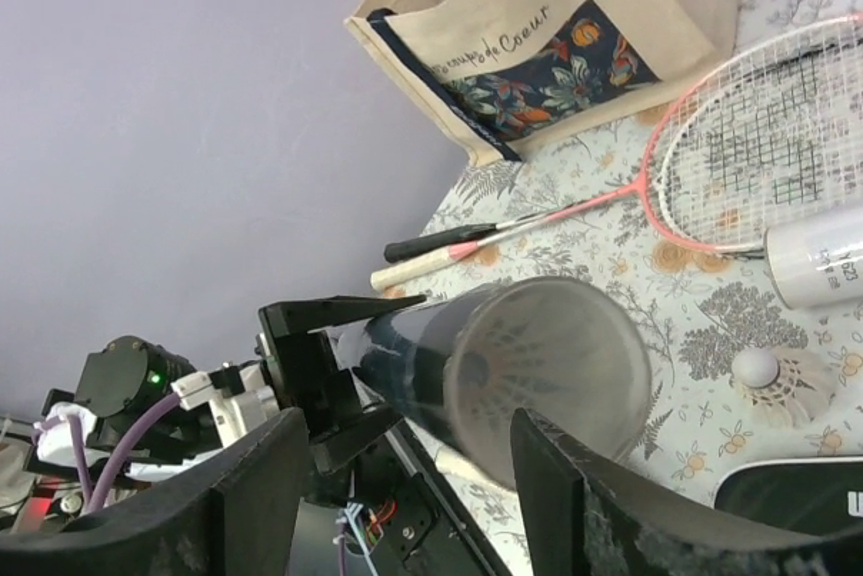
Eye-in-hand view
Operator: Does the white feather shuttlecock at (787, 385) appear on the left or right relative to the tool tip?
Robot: right
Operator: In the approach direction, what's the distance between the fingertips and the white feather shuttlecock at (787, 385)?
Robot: around 14.6 centimetres
